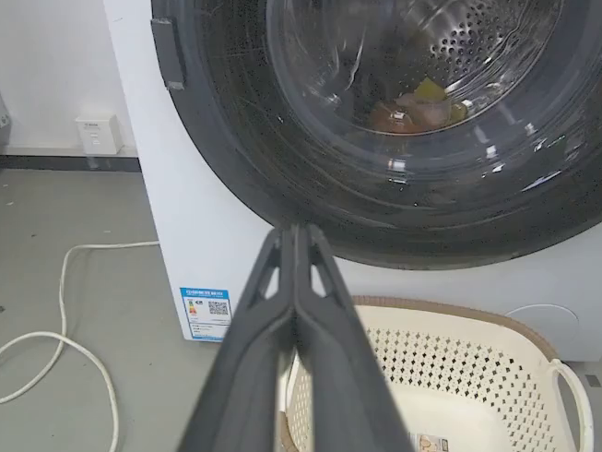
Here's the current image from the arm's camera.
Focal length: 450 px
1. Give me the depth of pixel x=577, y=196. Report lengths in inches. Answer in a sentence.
Relative to the camera, pixel x=577, y=196 sits at a depth of 17.4 inches.
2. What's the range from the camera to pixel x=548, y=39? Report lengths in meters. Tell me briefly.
Pixel x=548, y=39 has a depth from the camera of 0.421 meters.
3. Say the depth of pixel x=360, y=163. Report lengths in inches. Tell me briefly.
From the lens, pixel x=360, y=163 is about 19.9 inches away.
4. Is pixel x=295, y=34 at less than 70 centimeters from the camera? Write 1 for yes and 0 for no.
1
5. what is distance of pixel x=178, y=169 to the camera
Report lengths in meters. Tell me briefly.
The depth of pixel x=178, y=169 is 0.515 meters.
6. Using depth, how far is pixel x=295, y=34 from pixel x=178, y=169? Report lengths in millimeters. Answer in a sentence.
In the real scene, pixel x=295, y=34 and pixel x=178, y=169 are separated by 199 millimeters, point to point.
